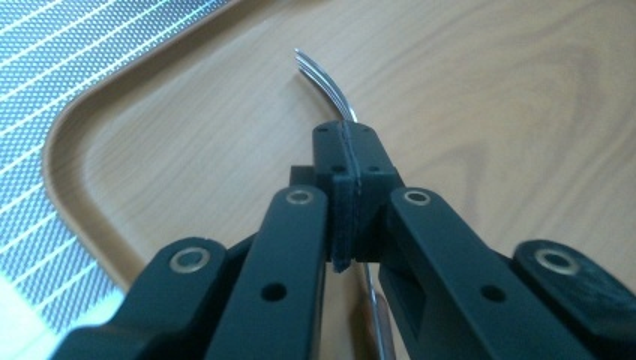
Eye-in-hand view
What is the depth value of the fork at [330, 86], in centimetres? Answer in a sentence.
The camera is separated from the fork at [330, 86] by 14.6 centimetres.
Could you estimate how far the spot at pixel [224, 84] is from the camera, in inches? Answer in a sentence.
In this image, the depth of the spot at pixel [224, 84] is roughly 5.6 inches.
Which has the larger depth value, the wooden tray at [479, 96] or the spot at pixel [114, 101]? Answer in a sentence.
Out of the wooden tray at [479, 96] and the spot at pixel [114, 101], the one further from the camera is the wooden tray at [479, 96].
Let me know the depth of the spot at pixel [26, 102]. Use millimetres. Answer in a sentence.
In camera coordinates, the spot at pixel [26, 102] has a depth of 131 millimetres.
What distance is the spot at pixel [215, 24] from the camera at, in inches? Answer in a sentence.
The depth of the spot at pixel [215, 24] is 5.5 inches.
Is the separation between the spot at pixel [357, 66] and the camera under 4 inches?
Nope.
